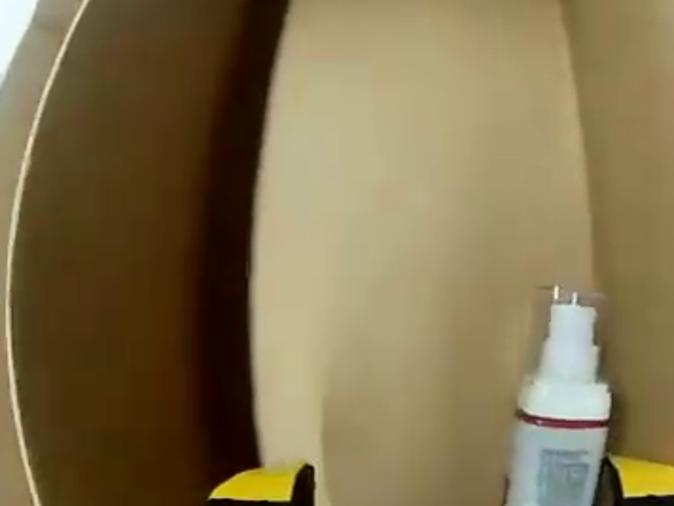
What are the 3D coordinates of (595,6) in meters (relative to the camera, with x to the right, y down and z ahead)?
(0.086, -0.096, 0.106)

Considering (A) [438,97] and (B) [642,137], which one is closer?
(B) [642,137]

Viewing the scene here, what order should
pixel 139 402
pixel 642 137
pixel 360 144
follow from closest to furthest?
1. pixel 642 137
2. pixel 139 402
3. pixel 360 144

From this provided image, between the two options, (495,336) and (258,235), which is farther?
(258,235)

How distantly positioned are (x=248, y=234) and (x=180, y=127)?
0.048 meters

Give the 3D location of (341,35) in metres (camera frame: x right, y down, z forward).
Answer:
(-0.004, -0.094, 0.158)

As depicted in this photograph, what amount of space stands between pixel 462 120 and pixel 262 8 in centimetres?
11.5

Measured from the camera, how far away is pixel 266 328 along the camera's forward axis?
0.476ft

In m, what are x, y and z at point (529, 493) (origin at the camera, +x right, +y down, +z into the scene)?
(0.053, 0.071, 0.092)

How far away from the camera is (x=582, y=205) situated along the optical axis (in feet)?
0.419

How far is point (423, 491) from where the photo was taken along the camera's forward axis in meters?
0.125

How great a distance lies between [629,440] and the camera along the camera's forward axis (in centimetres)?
8.6

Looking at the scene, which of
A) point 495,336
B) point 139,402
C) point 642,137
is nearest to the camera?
point 642,137

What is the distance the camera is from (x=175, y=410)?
0.120 metres

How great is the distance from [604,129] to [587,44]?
3.9 centimetres

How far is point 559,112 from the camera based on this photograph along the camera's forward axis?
0.135m

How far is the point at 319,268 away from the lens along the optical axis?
5.67 inches

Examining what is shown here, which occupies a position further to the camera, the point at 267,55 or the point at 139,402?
the point at 267,55

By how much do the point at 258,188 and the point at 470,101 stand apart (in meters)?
0.087

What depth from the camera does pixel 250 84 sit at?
16.2 centimetres

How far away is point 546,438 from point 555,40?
160mm

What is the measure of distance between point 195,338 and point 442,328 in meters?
0.088

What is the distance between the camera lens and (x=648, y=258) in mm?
85
